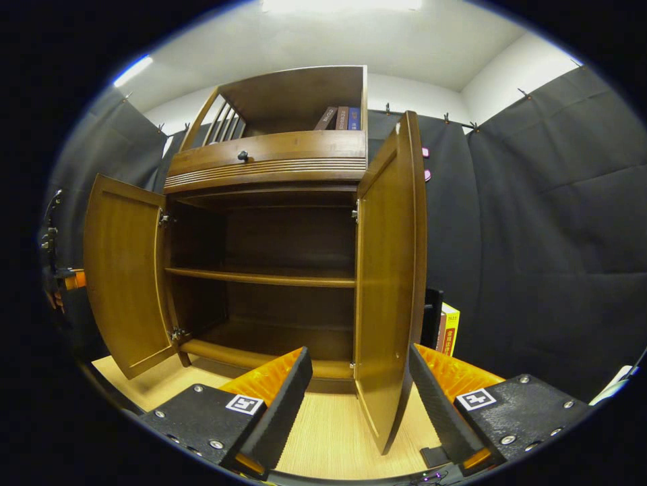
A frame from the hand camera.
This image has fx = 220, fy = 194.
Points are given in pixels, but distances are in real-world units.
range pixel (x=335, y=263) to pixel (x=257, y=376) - 0.703 m
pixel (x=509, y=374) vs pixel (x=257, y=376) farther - pixel (x=509, y=374)
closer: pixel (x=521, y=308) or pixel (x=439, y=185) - pixel (x=521, y=308)
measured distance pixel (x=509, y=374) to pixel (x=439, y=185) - 1.193 m
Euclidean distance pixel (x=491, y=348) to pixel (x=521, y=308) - 0.308 m
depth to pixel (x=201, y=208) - 0.707 m
